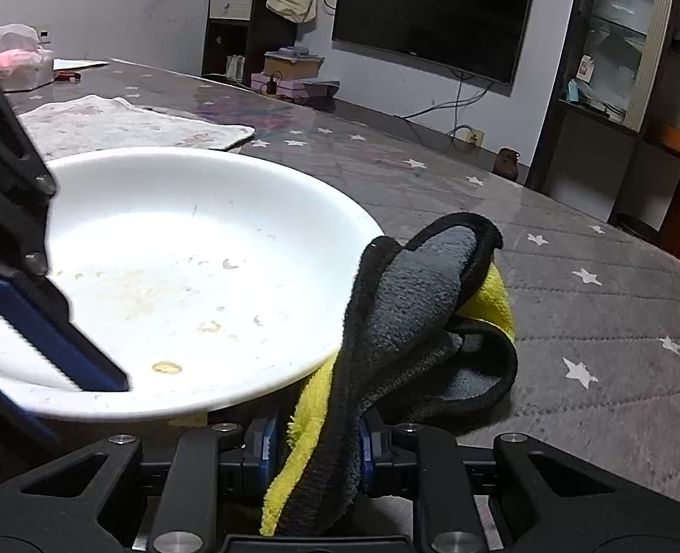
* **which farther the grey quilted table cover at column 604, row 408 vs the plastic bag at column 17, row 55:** The plastic bag
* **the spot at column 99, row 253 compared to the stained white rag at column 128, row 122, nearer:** The spot at column 99, row 253
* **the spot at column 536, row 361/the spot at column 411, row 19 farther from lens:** The spot at column 411, row 19
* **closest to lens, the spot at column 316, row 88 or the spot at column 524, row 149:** The spot at column 524, row 149
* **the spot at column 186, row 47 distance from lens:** 245 cm
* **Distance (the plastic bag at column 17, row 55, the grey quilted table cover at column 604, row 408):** 84 cm
